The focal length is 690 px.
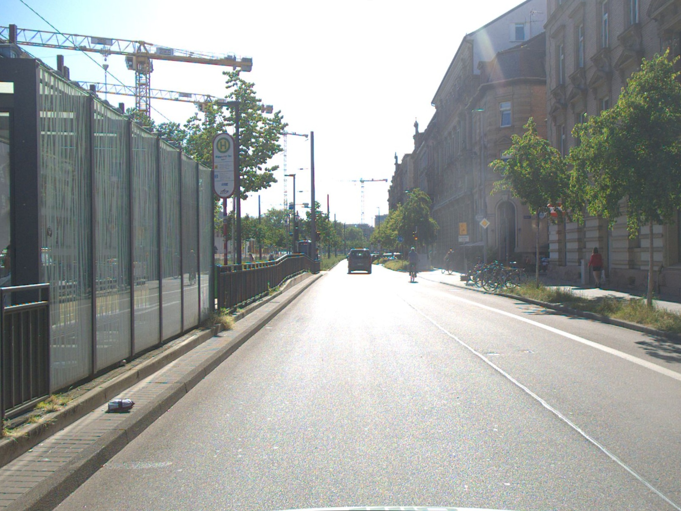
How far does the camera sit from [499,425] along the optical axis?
20.7ft

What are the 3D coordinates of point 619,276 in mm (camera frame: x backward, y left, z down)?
(-26182, -10769, 758)

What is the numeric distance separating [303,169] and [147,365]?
42723mm

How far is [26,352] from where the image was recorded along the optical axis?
5.13m

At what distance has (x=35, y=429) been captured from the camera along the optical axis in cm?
499

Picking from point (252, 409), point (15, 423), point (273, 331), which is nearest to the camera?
point (15, 423)

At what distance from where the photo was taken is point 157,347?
358 inches

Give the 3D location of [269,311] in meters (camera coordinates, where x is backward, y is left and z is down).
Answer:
(-16.38, 1.69, 1.27)

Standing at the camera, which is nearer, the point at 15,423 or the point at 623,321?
the point at 15,423

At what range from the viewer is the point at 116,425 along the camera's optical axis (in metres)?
5.70

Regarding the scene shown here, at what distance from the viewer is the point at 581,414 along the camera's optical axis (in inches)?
264

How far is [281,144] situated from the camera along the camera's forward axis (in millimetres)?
18863

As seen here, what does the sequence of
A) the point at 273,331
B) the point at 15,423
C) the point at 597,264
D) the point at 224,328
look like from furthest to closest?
1. the point at 597,264
2. the point at 273,331
3. the point at 224,328
4. the point at 15,423

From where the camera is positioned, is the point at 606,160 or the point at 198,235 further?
the point at 606,160

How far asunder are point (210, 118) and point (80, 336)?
12.1 meters

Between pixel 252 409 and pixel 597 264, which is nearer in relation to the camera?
pixel 252 409

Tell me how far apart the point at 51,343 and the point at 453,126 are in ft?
220

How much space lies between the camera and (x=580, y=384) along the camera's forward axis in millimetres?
8143

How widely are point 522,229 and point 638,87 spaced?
34.4m

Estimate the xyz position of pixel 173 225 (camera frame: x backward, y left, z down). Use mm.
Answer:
(-10160, 2440, -420)

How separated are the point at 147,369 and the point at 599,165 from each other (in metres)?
12.5

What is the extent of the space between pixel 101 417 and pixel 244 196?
1252 centimetres

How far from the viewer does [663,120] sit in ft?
52.7
